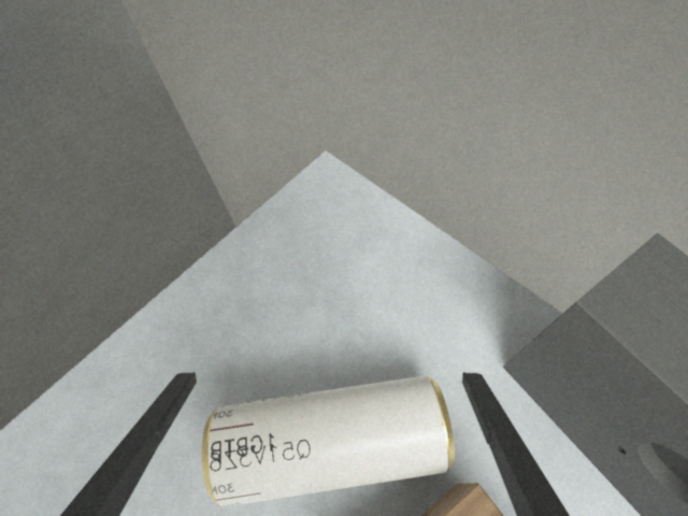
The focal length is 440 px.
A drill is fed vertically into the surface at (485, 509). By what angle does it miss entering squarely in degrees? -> 0
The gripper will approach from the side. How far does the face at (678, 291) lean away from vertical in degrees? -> 90
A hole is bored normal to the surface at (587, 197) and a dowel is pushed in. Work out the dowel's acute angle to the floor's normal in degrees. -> 0
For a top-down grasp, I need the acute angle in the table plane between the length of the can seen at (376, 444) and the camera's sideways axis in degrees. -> 8
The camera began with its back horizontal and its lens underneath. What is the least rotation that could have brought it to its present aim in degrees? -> 28
